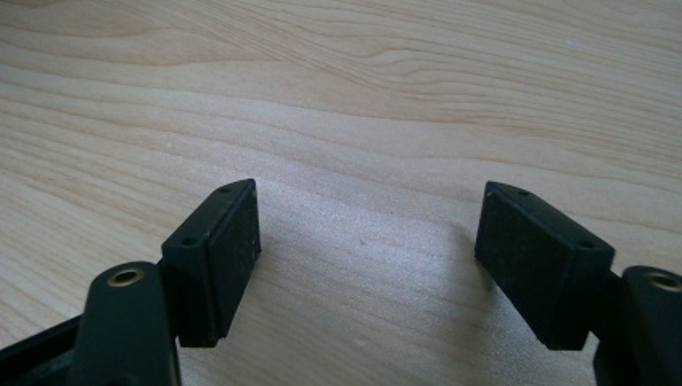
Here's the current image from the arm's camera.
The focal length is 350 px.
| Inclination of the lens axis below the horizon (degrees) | 62 degrees |
